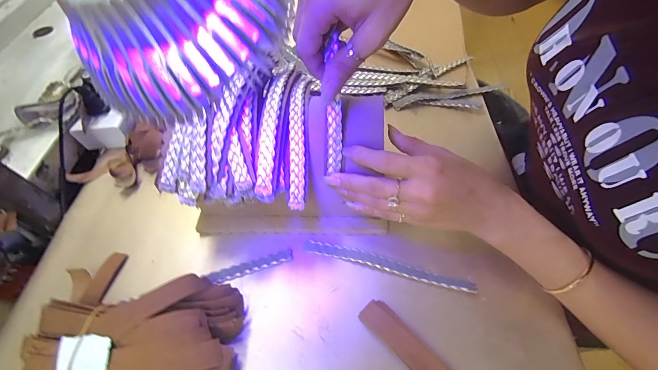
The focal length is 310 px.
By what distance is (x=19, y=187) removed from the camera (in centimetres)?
32.1

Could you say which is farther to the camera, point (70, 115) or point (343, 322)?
point (70, 115)

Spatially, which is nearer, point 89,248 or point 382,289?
point 382,289

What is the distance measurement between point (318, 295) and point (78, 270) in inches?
9.47

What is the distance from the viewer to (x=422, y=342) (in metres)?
0.275

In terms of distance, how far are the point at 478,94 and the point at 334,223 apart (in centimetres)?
28.8

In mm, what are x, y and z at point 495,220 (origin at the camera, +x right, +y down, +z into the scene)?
(143, 31, 269)

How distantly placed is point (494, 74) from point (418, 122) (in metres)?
1.025

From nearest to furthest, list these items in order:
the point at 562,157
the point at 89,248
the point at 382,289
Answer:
the point at 562,157
the point at 382,289
the point at 89,248

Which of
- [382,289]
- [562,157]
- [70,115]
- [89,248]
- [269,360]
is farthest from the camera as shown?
[70,115]

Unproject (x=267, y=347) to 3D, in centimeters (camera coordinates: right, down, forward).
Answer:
(-5.6, 14.6, 28.2)

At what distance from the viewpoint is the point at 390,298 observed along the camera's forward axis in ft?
0.982

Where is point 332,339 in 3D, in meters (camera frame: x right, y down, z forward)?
(0.003, 0.139, 0.282)

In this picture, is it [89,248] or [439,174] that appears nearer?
[439,174]

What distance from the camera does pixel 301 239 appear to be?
0.333m

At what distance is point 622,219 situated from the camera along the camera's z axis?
0.645 feet

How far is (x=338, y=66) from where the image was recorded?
0.239 m

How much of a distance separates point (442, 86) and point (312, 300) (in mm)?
341

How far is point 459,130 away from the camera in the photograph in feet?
1.388

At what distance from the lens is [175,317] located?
0.255 metres

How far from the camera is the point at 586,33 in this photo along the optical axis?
21.0 cm

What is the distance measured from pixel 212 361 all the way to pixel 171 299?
0.063 meters

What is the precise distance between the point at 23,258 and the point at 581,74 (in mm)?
537
